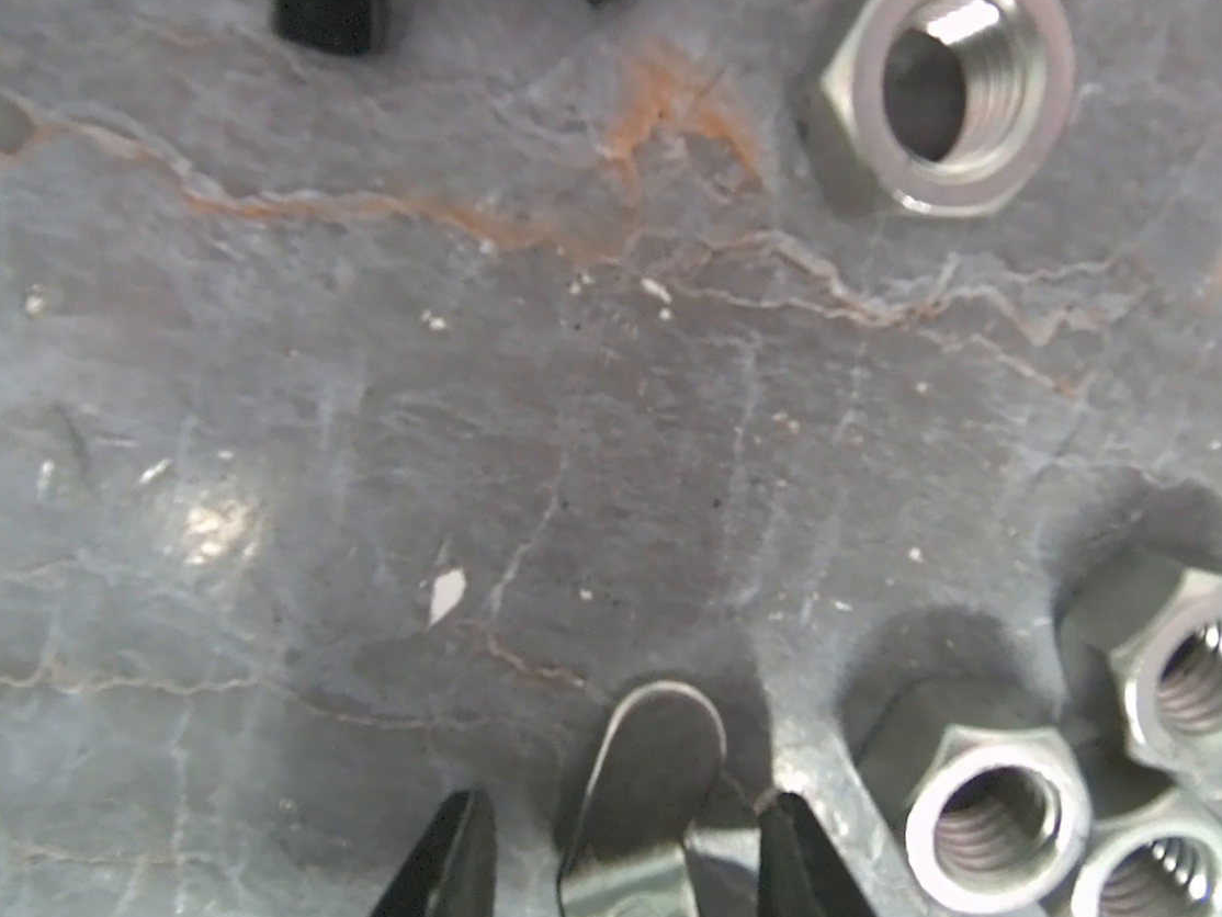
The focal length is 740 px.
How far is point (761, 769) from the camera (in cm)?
9.8
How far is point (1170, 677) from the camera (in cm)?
10.0
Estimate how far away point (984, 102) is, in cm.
8.0
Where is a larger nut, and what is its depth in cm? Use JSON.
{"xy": [1156, 636], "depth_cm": 8.6}
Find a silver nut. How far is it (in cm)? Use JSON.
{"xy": [937, 92], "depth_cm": 8.2}
